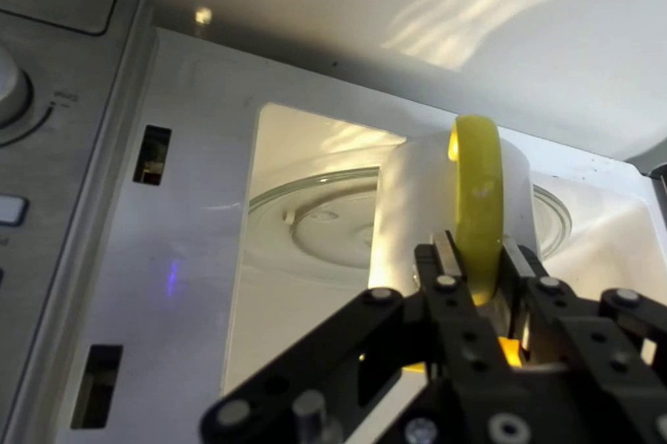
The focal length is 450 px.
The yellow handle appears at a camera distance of 0.16m.
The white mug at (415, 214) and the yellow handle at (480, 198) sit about 0.03m from each other.
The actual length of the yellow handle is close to 0.07m.
